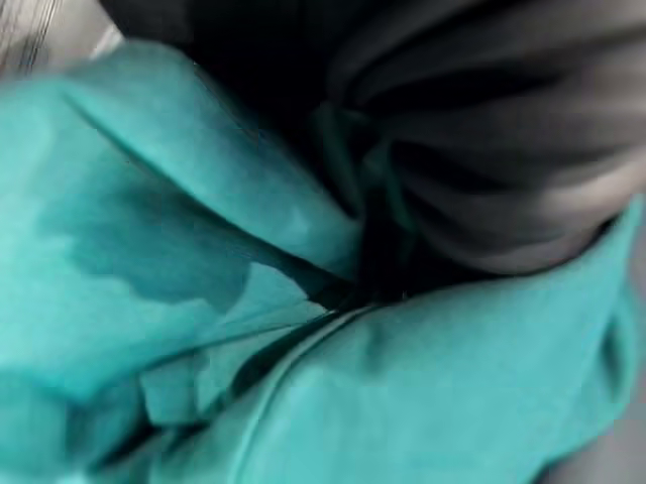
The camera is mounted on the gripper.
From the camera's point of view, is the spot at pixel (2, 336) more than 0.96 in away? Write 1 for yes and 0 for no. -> 1
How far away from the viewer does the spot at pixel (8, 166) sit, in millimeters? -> 55 mm
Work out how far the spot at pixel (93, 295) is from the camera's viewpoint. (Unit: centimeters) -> 7.4 cm
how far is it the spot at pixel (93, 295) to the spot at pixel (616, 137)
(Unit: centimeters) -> 11.0 cm
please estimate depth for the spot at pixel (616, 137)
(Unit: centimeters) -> 5.4 cm
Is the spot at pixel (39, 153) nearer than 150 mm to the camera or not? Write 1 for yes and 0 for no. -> 1
